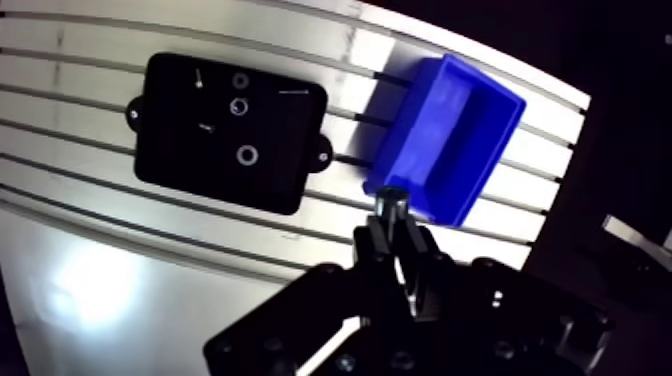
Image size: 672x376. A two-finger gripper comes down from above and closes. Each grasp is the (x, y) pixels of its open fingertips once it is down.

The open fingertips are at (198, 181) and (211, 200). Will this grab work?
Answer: No

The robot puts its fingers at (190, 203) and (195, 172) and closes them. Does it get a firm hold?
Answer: Yes

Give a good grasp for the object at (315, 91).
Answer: [[203, 211], [212, 171]]

